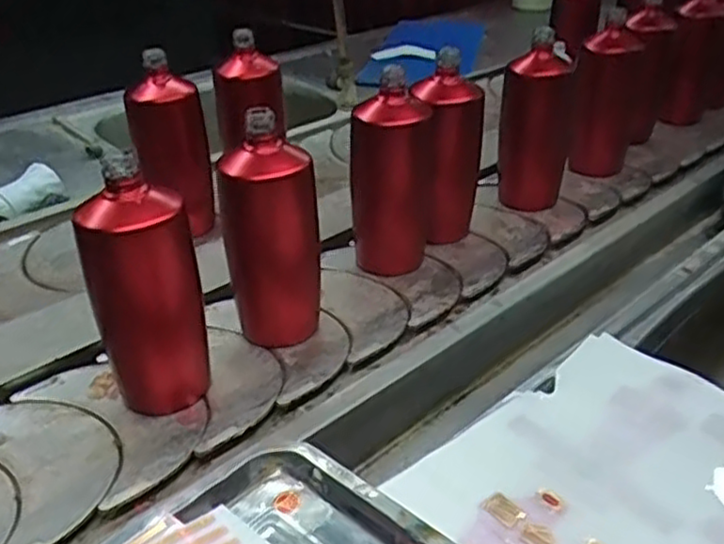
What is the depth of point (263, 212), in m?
0.613
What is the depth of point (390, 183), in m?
0.708
